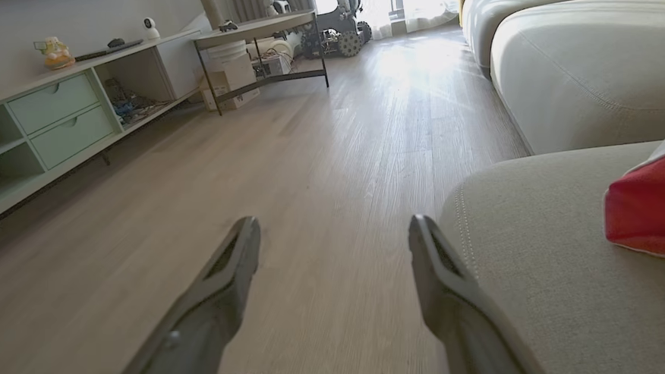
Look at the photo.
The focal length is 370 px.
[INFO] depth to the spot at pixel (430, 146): 1.4 meters
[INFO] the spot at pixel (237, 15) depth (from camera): 3.6 meters
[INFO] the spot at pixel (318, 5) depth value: 3.6 meters
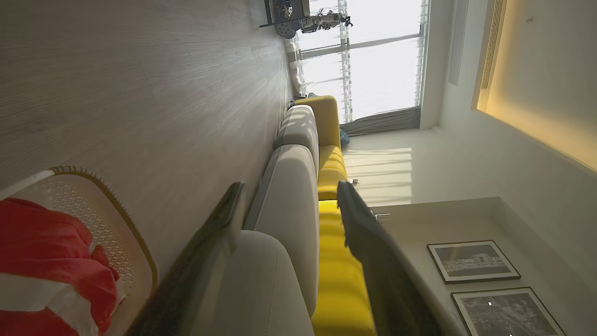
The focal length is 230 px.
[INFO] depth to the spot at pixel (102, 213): 0.4 meters
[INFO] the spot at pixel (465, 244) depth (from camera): 2.5 meters
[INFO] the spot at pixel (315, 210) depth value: 1.4 meters
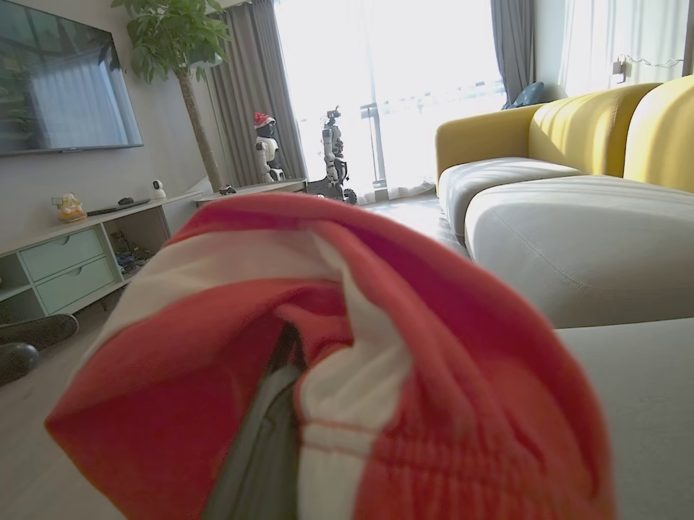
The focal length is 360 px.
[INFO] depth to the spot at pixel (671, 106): 1.2 meters
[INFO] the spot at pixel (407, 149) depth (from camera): 3.9 meters
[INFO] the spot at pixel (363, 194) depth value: 3.9 meters
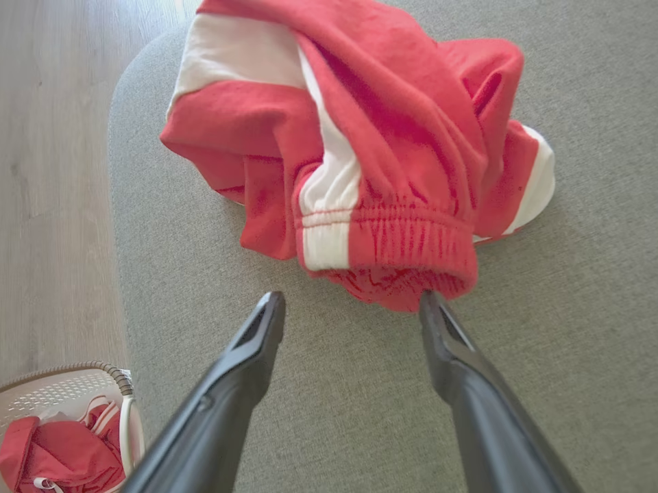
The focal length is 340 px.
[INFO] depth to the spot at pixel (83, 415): 0.5 meters
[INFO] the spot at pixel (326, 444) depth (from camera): 0.2 meters
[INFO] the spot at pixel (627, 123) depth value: 0.2 meters
